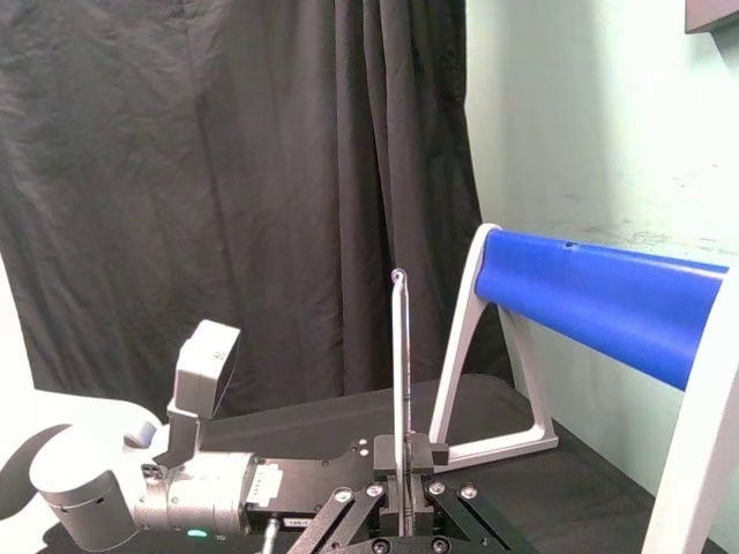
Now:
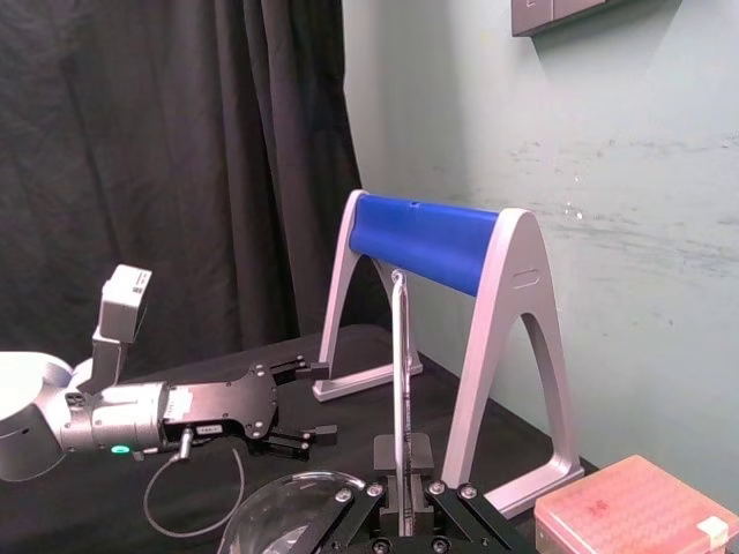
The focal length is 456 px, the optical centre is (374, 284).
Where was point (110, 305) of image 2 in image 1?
[185, 375]
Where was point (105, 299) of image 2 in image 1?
[180, 368]
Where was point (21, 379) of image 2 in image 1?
[105, 437]
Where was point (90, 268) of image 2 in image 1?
[207, 293]
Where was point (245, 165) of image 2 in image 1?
[357, 194]
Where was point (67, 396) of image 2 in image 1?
[143, 467]
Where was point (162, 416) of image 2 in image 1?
[245, 499]
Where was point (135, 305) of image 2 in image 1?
[214, 375]
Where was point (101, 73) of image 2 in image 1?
[227, 108]
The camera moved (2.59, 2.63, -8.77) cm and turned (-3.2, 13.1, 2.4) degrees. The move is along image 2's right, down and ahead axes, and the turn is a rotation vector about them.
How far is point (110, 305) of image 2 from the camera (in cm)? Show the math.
Match in image 1: (185, 375)
Lens distortion: small
Without the rotation = (185, 375) rotated by (3.2, -13.1, -2.4) degrees = (55, 370)
Parallax in y = 370 - 305 = 65 px
Pixels from centre = 370 - 284 = 86 px
Depth = (focal length * move down - pixels from centre * move ahead) / parallax = (456 * 2.63 - 86 * (-8.77)) / 65 = (1199.28 - (-754.22)) / 65 = 1953.5 / 65 = 30.1 cm
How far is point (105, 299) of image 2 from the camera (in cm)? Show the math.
Match in image 1: (180, 368)
Lens distortion: small
Without the rotation = (180, 368) rotated by (3.2, -13.1, -2.4) degrees = (48, 363)
Parallax in y = 363 - 299 = 64 px
Pixels from centre = 363 - 284 = 79 px
Depth = (focal length * move down - pixels from centre * move ahead) / parallax = (456 * 2.63 - 79 * (-8.77)) / 64 = (1199.28 - (-692.83)) / 64 = 1892.11 / 64 = 29.6 cm
